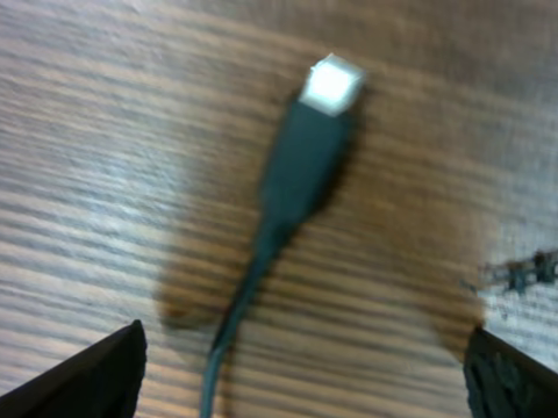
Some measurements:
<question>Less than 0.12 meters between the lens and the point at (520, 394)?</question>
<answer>Yes.</answer>
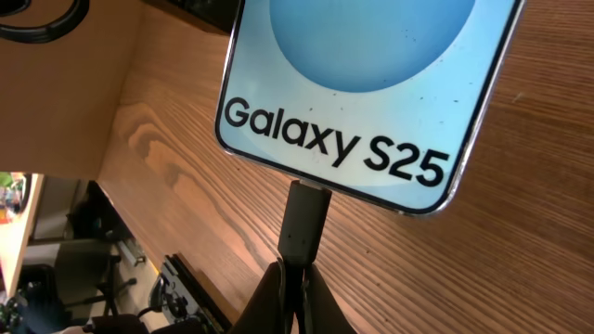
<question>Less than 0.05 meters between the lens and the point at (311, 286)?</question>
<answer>No.</answer>
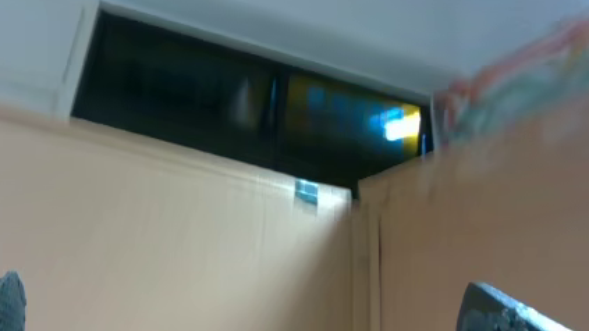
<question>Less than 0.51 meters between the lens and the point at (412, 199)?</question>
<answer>No.</answer>
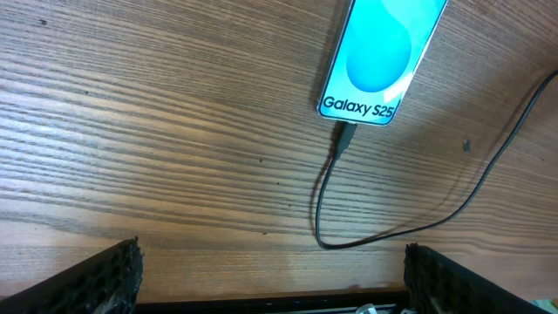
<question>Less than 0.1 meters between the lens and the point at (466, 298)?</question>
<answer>Yes.</answer>
